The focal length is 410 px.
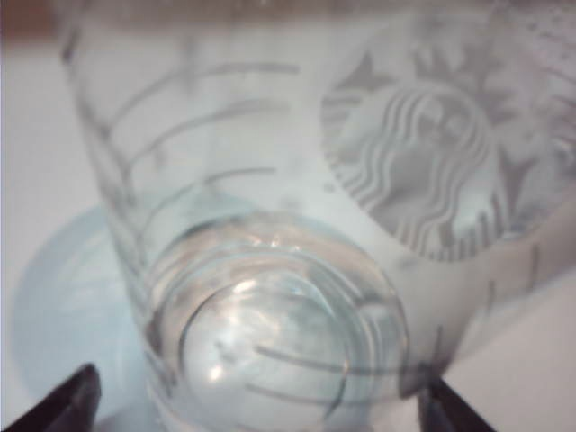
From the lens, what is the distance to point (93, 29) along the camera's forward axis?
272 mm

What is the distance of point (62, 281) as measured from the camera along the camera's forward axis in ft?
0.461

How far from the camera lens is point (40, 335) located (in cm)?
12.6

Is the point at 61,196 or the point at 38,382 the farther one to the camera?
the point at 61,196

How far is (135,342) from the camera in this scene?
13.2 cm

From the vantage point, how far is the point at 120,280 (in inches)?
5.75

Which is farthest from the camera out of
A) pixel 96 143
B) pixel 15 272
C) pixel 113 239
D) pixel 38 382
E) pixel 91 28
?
pixel 91 28

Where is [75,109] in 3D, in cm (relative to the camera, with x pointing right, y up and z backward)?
(-11.2, 5.5, -20.8)

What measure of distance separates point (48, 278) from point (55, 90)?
0.402 feet

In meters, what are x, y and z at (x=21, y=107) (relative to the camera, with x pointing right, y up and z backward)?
(-0.134, 0.053, -0.199)

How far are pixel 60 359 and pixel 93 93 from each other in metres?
0.158

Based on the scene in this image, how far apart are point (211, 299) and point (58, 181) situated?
8.4 centimetres

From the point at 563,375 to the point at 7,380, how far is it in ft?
0.627

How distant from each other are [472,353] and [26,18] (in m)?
0.319

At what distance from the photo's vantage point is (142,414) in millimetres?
118

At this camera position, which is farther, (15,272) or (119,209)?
(119,209)

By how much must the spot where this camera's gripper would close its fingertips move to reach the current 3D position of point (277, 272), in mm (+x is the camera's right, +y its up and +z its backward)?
(2, 15, -73)

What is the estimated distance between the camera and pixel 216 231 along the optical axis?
0.588 ft

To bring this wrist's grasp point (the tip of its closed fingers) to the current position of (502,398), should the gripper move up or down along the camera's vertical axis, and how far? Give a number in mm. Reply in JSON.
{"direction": "down", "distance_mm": 27}

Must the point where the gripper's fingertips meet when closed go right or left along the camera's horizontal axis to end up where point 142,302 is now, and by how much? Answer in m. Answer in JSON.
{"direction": "left", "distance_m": 0.047}

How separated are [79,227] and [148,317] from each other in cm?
4.6

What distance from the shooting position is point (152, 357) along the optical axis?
0.451ft

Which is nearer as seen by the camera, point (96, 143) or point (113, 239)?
point (113, 239)

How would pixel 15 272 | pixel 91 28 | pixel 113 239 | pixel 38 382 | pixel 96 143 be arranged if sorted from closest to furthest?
pixel 38 382 → pixel 15 272 → pixel 113 239 → pixel 96 143 → pixel 91 28

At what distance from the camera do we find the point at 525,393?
0.149m

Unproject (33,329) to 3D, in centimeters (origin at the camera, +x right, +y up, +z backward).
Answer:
(-8.1, -3.5, -12.7)

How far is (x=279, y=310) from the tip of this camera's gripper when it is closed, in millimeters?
61
